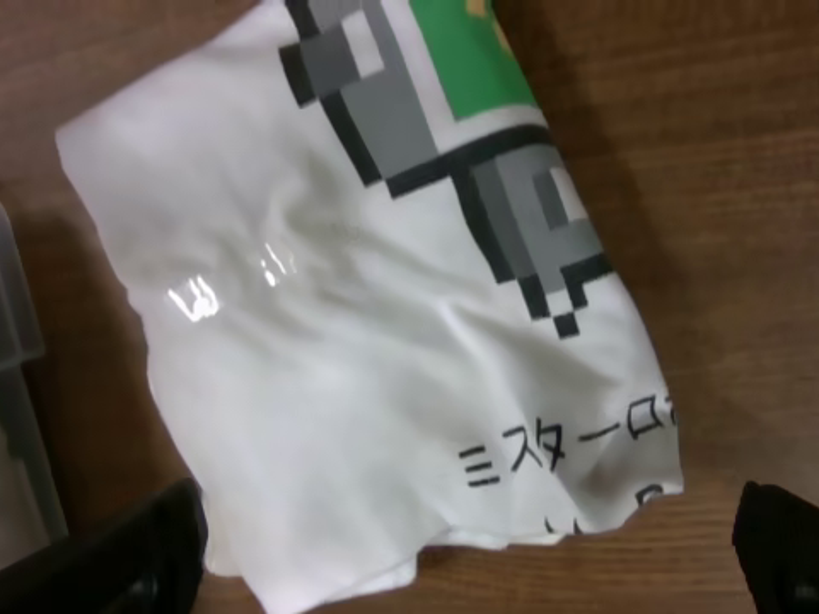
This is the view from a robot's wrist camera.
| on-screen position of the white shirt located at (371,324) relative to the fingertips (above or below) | Above. |
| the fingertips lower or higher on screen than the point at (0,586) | Higher. |
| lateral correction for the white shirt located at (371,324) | Left. |
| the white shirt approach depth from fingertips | 6.7 centimeters. |
